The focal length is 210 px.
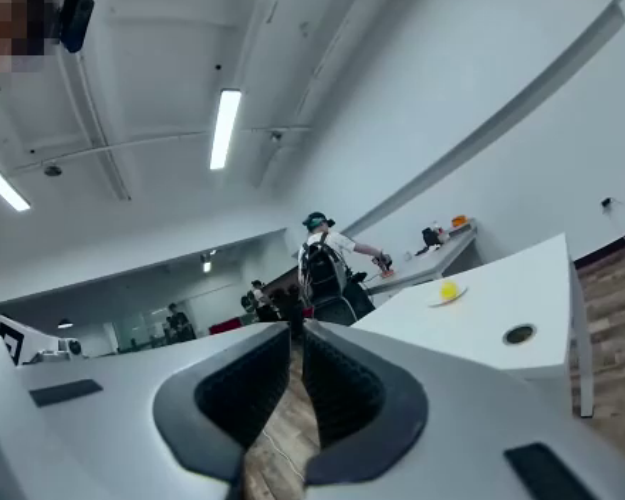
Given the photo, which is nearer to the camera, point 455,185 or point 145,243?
point 455,185

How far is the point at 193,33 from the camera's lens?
1195 mm

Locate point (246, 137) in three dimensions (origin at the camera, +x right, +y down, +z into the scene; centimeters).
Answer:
(-98.4, -168.3, 283.1)

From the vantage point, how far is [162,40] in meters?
1.111

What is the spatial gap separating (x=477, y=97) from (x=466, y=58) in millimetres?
352

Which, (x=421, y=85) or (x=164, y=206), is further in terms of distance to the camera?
(x=164, y=206)

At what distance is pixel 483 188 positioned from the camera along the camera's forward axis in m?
1.642

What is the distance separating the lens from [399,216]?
8.097 feet

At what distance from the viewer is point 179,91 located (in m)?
1.714

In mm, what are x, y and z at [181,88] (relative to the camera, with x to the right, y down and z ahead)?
(-1440, -1743, 1690)

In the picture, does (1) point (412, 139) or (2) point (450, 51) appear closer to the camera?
(2) point (450, 51)

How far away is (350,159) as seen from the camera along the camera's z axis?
2.616 meters

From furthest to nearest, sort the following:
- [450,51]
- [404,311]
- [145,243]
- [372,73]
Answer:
1. [145,243]
2. [372,73]
3. [450,51]
4. [404,311]

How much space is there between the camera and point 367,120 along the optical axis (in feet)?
7.185

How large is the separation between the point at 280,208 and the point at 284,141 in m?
1.479

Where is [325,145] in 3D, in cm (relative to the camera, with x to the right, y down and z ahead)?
(21.3, -148.2, 283.3)

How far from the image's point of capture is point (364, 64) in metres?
1.873

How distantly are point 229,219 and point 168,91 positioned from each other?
2293 millimetres

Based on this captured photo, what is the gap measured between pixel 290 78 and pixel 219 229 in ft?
8.585

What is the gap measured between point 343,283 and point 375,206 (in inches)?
53.62

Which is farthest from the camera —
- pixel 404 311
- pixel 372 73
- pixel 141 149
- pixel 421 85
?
pixel 141 149

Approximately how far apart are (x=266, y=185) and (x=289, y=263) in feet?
5.920

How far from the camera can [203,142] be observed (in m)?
2.589
